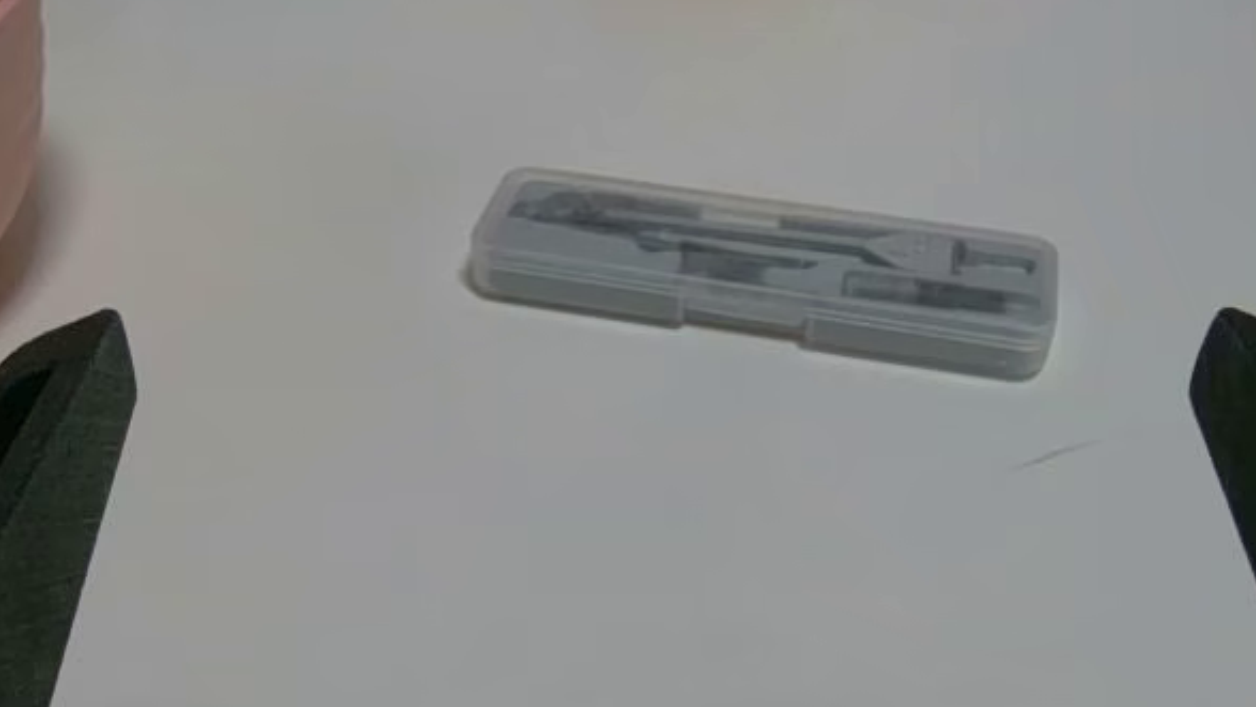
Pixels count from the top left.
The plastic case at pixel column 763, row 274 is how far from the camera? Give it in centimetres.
30.5 cm
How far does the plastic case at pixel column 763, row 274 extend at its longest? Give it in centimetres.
12.9 cm
